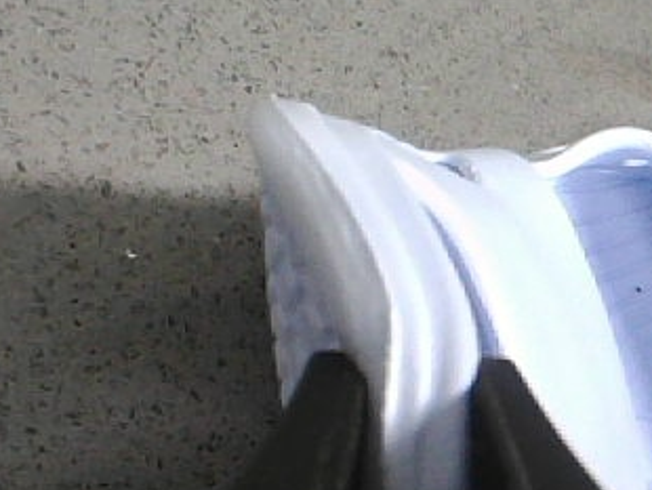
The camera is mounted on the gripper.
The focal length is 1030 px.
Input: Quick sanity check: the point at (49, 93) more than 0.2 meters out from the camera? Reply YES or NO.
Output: YES
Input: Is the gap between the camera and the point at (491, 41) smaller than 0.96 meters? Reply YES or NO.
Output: YES
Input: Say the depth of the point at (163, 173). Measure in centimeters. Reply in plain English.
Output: From where the picture was taken, the point at (163, 173) is about 29.3 centimeters away.
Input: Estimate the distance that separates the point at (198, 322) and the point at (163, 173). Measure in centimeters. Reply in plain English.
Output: A string stretched from the point at (198, 322) to the point at (163, 173) would measure 4.3 centimeters.
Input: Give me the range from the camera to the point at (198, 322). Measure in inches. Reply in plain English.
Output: Looking through the camera, the point at (198, 322) is about 11.1 inches away.
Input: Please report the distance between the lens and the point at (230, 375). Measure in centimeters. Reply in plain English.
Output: From the lens, the point at (230, 375) is about 28.3 centimeters away.
